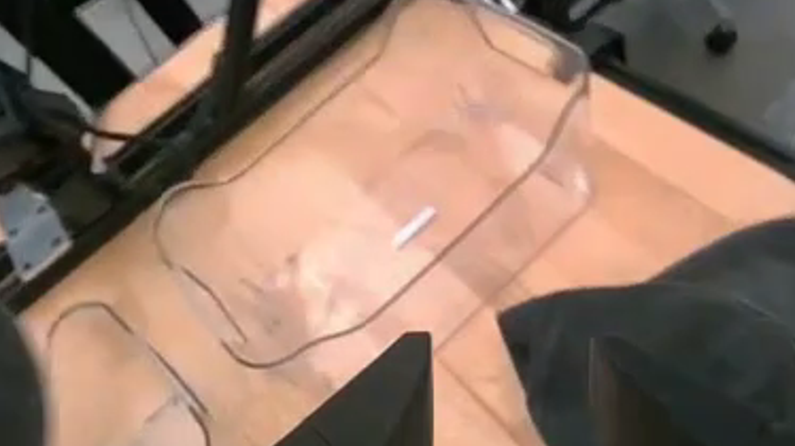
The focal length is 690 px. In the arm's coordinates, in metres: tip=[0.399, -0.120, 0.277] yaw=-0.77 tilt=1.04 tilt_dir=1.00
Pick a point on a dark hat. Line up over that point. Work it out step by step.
Dark hat: pixel (753, 334)
Where the gripper would land: below the image
Error right in the image: about 0.068 m
Error up in the image: about 0.108 m
Image right, in the arm's axes = (cos(yaw), sin(yaw)) = (cos(-0.77), sin(-0.77)) = (0.718, -0.696)
Image up, in the arm's axes = (-sin(yaw), cos(yaw)) = (0.696, 0.718)
Move = error right * image right + error up * image up = 0.068 * (0.718, -0.696) + 0.108 * (0.696, 0.718) = (0.124, 0.030) m
Target = tip + move = (0.399, -0.120) + (0.124, 0.030) = (0.523, -0.090) m
Length of the move = sqrt(0.124^2 + 0.030^2) = 0.128 m
Lined up already (within 0.02 m)? 0.128 >= 0.02, so no
